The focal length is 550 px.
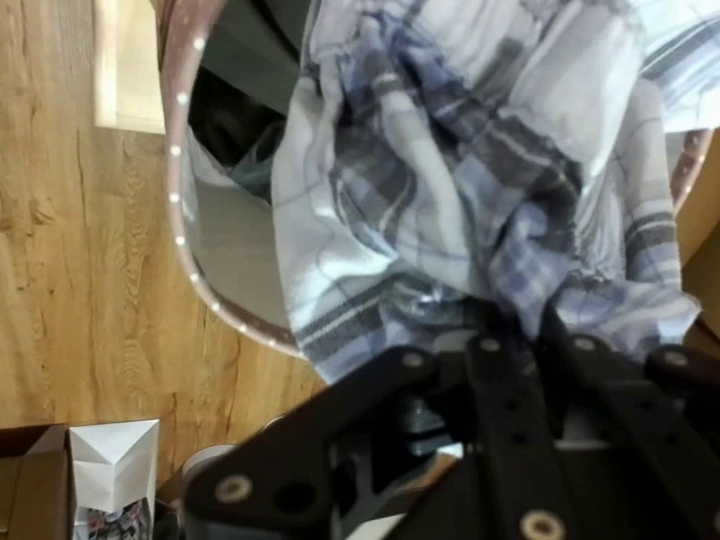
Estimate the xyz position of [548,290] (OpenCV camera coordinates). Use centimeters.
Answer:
(4.8, 0.5, 13.5)

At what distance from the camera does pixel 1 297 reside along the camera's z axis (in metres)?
1.367

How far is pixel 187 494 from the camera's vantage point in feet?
0.281

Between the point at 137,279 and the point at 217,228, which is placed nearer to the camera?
the point at 217,228

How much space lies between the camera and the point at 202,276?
0.329m

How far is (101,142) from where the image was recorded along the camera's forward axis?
1211 mm

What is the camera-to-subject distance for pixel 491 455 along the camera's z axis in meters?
0.083

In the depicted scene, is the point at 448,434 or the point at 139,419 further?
the point at 139,419

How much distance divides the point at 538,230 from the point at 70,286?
57.75 inches

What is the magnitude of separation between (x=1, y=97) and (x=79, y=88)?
13.3 cm

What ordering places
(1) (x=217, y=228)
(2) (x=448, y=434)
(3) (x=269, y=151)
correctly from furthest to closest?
1. (3) (x=269, y=151)
2. (1) (x=217, y=228)
3. (2) (x=448, y=434)

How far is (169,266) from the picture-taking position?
1444 mm

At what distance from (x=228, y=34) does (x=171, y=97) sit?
17.3cm

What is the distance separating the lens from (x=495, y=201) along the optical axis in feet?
0.450

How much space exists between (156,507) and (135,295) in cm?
85.4

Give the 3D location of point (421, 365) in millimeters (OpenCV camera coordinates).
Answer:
(14, 21, 120)

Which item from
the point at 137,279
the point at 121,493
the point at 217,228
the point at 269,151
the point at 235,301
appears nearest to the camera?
the point at 235,301

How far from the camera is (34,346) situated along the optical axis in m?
1.475

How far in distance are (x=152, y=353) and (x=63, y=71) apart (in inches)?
30.96

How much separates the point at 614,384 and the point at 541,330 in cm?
3.2

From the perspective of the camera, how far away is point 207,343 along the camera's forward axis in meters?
1.635

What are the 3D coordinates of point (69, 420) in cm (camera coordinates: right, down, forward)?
(-83.1, 43.3, 166.4)

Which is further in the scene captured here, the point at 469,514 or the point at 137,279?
the point at 137,279
